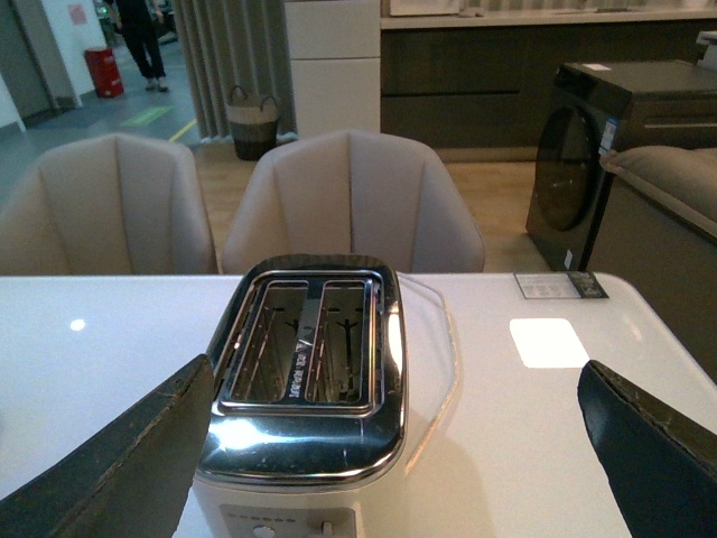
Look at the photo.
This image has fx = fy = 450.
<question>For this image, determine the depth of the toaster at pixel 308,371.</question>
<answer>33 cm</answer>
<question>Estimate the distance from the camera to the point at 316,195.</question>
<answer>91 cm</answer>
<question>how about the point at 205,411, is it farther than 4.5 cm from the camera</question>
<answer>Yes</answer>
<question>Distance of the point at 696,387 from the lens?</question>
<answer>56 cm</answer>
<question>Work out how far the point at 631,96 is from the camera's viewpoint.</question>
<answer>144 cm</answer>
<question>Please tell me the depth of the point at 624,137 as seen from the camera.</question>
<answer>152 cm</answer>
